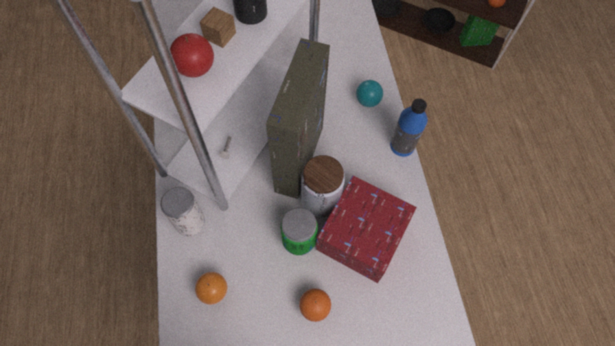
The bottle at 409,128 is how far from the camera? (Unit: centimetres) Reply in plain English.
Roughly 97 centimeters from the viewpoint.
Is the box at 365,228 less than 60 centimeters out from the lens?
No
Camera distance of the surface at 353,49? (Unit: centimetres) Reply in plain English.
122 centimeters, roughly.
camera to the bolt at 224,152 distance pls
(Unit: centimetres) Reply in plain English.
I'd say 104 centimeters.
